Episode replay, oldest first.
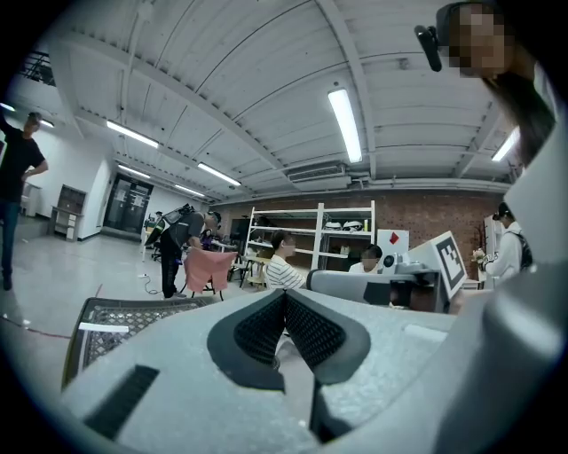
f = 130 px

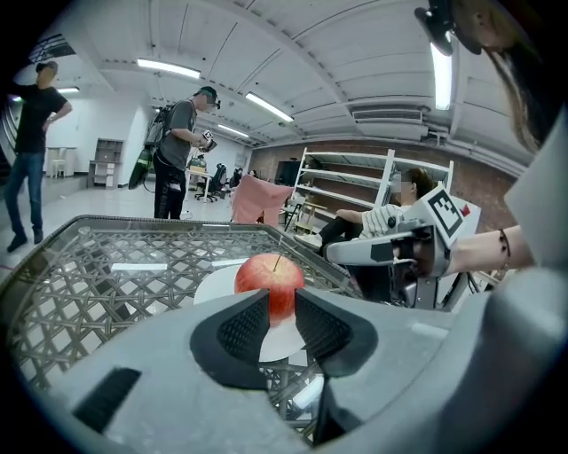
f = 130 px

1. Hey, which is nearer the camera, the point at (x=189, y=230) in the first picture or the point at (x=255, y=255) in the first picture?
The nearer one is the point at (x=189, y=230) in the first picture.
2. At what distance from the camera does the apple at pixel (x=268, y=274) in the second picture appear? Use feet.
The apple at pixel (x=268, y=274) in the second picture sits about 0.4 ft away.
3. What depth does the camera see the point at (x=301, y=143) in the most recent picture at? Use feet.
Depth: 13.4 ft.
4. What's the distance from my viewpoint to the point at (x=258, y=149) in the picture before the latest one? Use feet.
Its depth is about 8.0 ft.
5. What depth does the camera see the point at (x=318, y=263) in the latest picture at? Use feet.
1.1 ft from the camera.
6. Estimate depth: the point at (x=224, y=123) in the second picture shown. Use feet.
I'd say 13.5 ft.
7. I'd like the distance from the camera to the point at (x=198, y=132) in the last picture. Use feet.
Its depth is about 15.0 ft.
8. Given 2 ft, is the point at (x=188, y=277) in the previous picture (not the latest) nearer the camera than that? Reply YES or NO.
NO
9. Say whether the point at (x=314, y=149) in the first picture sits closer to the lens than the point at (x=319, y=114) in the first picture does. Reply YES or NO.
NO
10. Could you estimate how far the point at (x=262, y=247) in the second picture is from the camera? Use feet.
1.2 ft or so.
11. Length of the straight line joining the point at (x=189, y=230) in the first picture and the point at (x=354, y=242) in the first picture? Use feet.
Estimated: 9.8 ft.
